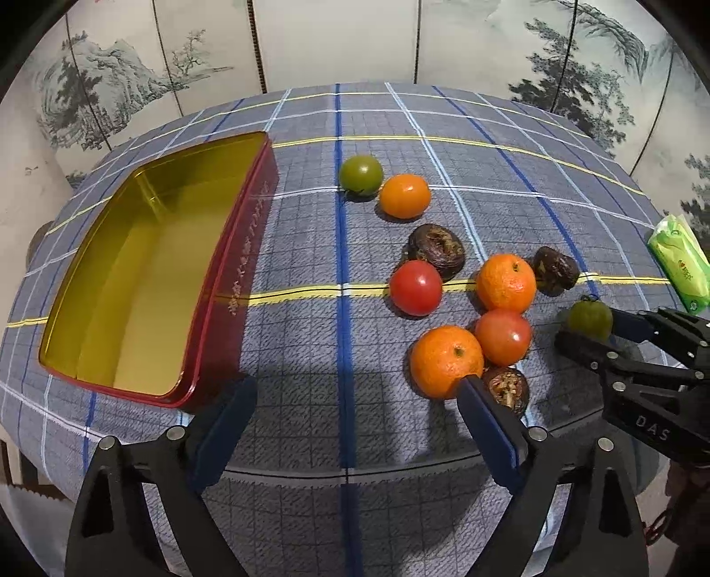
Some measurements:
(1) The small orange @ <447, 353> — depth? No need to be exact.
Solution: Around 12 centimeters.
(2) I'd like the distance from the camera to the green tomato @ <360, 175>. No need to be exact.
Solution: That's 20 centimeters.
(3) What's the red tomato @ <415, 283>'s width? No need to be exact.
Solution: Approximately 3 centimeters.
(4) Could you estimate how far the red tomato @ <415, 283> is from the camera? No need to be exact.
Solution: It's roughly 14 centimeters from the lens.
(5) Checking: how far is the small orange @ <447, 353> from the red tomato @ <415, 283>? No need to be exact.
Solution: Just about 4 centimeters.
